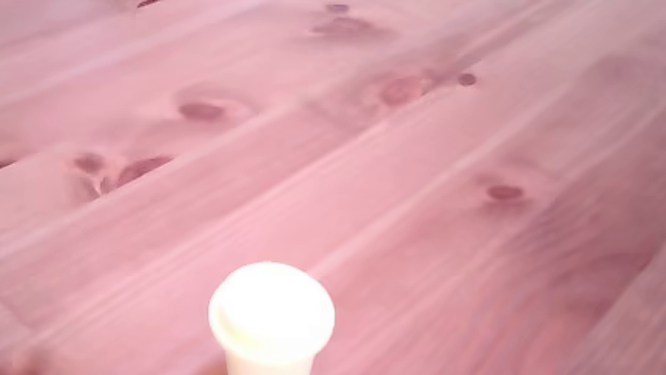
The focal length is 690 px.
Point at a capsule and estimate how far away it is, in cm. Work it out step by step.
Pixel: (272, 338)
Endpoints: (208, 312), (313, 359)
Apparent span = sqrt((313 - 208)**2 + (359 - 312)**2) = 115 px
Actual span ~ 3.4 cm
Distance from the camera = focal length * actual span / apparent span = 690 * 3.4 / 115 = 20.4 cm
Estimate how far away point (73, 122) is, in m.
0.343
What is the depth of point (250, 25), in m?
0.428
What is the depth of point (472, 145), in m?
0.339
